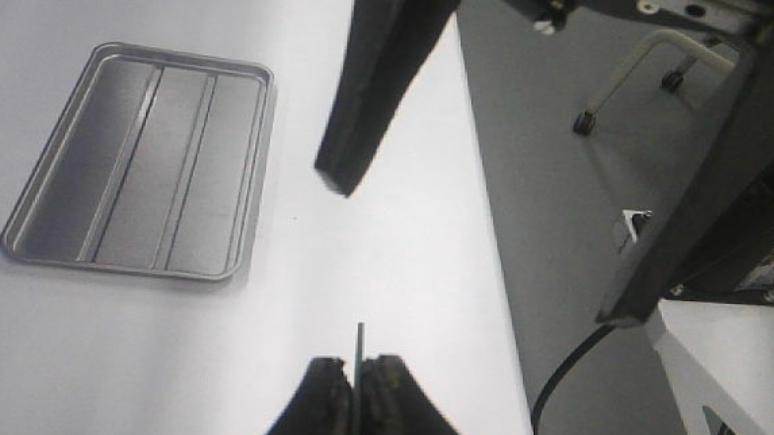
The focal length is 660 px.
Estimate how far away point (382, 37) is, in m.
0.151
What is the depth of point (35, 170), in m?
0.451
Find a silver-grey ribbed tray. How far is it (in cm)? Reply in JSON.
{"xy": [145, 183], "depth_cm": 47.1}
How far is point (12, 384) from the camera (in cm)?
36.1
